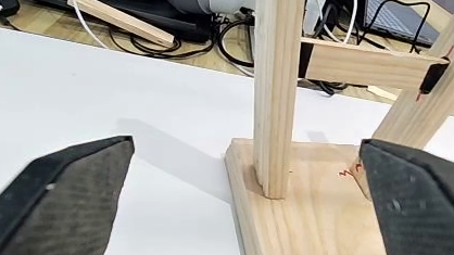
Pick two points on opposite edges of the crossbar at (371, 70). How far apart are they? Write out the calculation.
Physical size ≈ 2.3 cm
Edges: (369, 85), (374, 50)
Apparent size = √((374 - 369)² + (85 - 50)²) = 35 px
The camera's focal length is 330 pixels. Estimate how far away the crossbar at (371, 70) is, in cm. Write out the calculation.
Distance = focal length · physical size / apparent size = 330 · 2.3 / 35 = 21.7 cm
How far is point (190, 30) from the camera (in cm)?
47.0
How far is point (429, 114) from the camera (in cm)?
21.7
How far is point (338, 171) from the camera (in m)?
0.28
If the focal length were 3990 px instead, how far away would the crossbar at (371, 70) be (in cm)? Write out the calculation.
Distance = focal length · physical size / apparent size = 3990 · 2.3 / 35 = 262.2 cm
